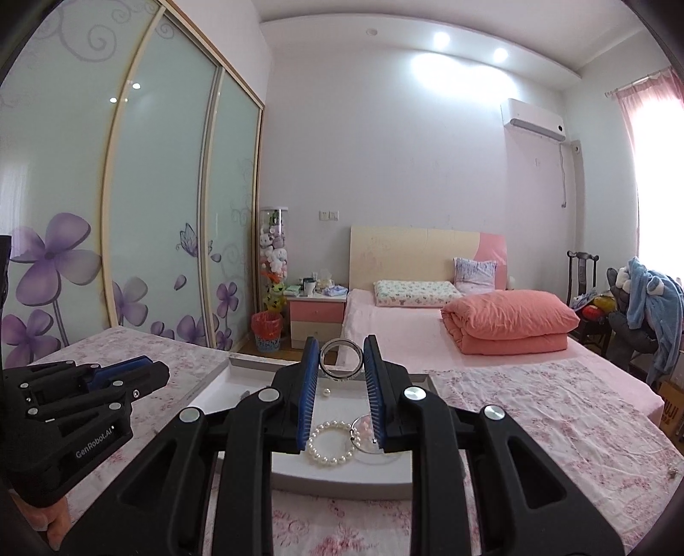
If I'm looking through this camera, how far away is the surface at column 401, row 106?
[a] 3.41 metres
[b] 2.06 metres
b

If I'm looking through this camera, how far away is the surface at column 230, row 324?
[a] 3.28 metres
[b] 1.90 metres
b

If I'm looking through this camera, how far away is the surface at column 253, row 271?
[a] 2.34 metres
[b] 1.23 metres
a

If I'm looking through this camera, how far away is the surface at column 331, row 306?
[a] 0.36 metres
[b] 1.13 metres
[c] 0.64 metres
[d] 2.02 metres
d

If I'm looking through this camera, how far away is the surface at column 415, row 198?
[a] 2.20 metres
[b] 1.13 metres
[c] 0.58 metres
a

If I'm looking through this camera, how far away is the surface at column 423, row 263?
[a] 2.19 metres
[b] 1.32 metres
a

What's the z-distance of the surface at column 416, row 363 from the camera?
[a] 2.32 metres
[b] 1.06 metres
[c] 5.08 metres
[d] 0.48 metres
b

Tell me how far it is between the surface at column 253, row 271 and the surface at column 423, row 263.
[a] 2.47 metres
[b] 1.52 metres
b

